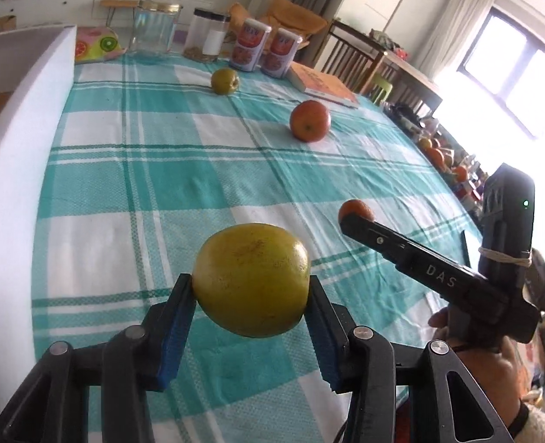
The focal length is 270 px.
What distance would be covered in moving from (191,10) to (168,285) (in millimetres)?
2825

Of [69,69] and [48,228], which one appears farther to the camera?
[69,69]

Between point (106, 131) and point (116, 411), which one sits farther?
point (106, 131)

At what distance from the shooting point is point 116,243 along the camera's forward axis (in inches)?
7.59

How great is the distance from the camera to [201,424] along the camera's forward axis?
14.0 cm

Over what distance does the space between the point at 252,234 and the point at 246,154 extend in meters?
0.25

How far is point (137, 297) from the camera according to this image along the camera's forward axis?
17.6 cm

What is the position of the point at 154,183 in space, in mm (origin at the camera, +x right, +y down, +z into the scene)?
(-117, -37, 246)

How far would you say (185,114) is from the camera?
34.0cm

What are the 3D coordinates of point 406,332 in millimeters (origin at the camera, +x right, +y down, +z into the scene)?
(157, 128, 265)

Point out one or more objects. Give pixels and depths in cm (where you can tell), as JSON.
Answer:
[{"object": "desk", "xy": [181, 184], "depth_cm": 26.0}, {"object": "big yellow fruit", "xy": [250, 280], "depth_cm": 9.3}, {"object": "white box", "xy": [11, 193]}]

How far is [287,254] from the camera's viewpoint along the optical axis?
10.1 centimetres

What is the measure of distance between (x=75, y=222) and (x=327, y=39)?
8.500ft

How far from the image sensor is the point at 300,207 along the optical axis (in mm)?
315

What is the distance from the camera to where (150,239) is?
20.9cm

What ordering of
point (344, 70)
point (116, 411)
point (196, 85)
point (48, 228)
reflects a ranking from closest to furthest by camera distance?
point (116, 411) < point (48, 228) < point (196, 85) < point (344, 70)

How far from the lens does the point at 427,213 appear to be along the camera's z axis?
0.48m

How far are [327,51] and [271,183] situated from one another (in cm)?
243.3
